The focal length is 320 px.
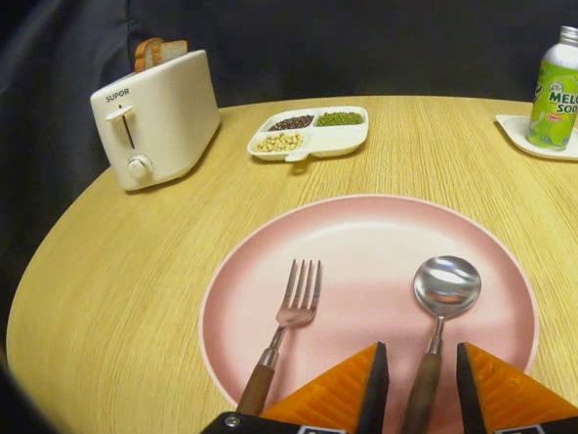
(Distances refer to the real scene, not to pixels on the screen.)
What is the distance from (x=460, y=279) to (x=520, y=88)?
0.601 meters

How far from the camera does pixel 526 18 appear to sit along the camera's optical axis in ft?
1.252

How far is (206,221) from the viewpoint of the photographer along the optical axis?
1.038 feet

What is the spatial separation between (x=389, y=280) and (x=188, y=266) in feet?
0.550

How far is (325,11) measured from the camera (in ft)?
1.741

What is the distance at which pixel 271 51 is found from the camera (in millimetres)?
632

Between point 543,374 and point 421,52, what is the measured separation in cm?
64.6

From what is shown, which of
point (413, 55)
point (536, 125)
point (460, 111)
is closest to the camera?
point (536, 125)

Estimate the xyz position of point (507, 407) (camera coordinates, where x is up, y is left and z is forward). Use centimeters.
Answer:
(-7.1, -6.0, 6.6)

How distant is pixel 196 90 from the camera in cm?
41.8

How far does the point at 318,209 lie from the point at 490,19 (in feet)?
1.883

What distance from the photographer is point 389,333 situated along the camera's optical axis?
0.171 meters

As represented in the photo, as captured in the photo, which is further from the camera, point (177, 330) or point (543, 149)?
point (543, 149)

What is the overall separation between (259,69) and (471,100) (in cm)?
47.3

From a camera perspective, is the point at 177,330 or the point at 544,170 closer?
the point at 177,330

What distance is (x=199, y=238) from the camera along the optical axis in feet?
0.973

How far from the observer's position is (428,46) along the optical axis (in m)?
0.509

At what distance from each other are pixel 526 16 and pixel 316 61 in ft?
1.481

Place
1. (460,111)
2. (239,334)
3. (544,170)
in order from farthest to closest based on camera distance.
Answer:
1. (460,111)
2. (544,170)
3. (239,334)

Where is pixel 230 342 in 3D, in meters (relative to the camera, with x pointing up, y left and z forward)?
(-0.085, 0.043, 0.184)

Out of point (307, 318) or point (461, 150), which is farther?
point (461, 150)

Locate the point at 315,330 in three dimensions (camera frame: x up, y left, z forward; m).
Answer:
(-0.079, -0.012, 0.186)

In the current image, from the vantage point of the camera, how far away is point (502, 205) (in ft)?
0.790
